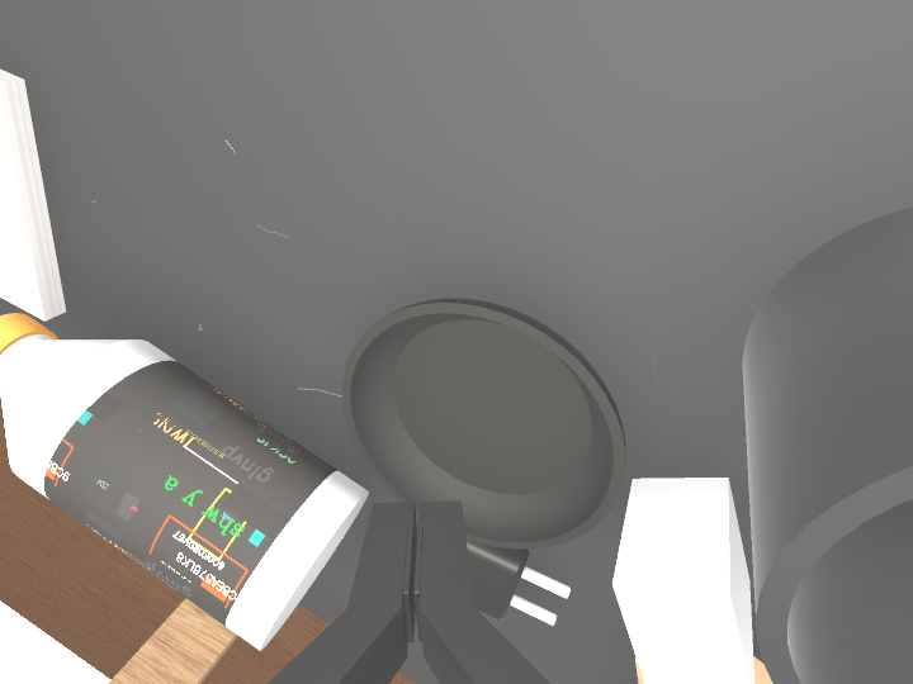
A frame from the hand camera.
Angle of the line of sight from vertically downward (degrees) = 37 deg
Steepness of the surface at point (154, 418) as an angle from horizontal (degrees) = 76 deg
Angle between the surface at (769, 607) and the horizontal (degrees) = 0 deg
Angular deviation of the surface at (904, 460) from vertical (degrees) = 0 deg
